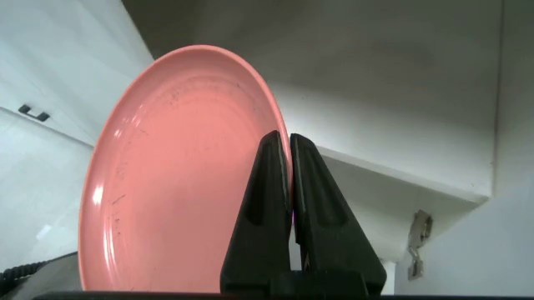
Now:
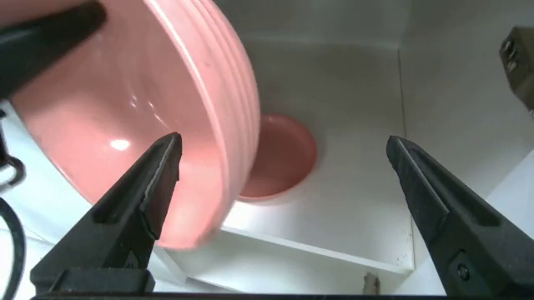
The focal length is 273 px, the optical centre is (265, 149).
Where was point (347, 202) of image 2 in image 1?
[416, 123]
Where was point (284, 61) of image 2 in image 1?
out of view
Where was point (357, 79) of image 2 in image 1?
out of view
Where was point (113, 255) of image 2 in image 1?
on the gripper
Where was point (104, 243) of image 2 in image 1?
on the gripper
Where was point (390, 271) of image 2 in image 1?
[460, 198]
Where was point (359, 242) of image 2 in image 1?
[425, 163]
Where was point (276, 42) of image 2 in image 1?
out of view
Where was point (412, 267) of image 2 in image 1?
[489, 196]
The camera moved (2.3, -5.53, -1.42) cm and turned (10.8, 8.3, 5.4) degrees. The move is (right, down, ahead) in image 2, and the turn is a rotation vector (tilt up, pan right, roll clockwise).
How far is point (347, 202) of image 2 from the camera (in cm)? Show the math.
In image 1: (416, 123)
Lens distortion: small
Without the rotation = (416, 123) rotated by (-10.8, -8.3, -5.4) degrees = (367, 163)
Shift in y = 163 − 202 = -39 px
Pixels from centre = 163 − 149 = 14 px
Depth = (focal length × move down − pixels from centre × move ahead) / shift = (273 × (-5.53) − 14 × (-1.42)) / (-39) = (-1509.69 − (-19.88)) / (-39) = -1489.81 / (-39) = 38.2 cm
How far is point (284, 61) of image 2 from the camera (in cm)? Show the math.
In image 1: out of view, so can't triangulate
Depth by eye ≈ 63.7 cm
